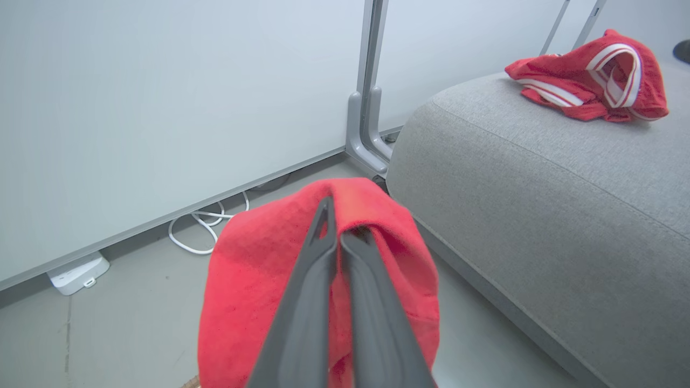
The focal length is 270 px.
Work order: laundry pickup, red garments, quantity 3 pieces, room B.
Question: Say the depth of the spot at (583, 310).
Answer: 32 centimetres

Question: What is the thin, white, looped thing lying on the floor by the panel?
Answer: A white cable

Question: Which object has the greater depth, the spot at (493, 68) or the spot at (274, 88)?
Answer: the spot at (493, 68)

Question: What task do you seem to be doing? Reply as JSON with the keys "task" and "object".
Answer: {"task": "picking up or moving cloth items", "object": "red cloth"}

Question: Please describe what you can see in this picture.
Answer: A dark gripper holds a piece of red cloth above a grey floor, next to a grey upholstered seat with a red and white garment on it and large white panels behind.

Question: How much farther from the camera is the spot at (153, 248) than the spot at (76, 70)?
Answer: 24 centimetres

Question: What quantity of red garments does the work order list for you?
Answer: 3 pieces

Question: Find the depth of the seat at (539, 178).
Answer: 34 centimetres

